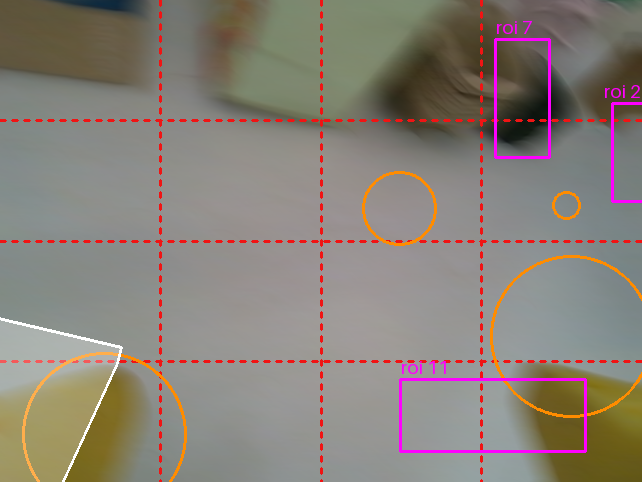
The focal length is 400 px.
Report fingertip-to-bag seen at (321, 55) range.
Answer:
Approx. 8.9 inches
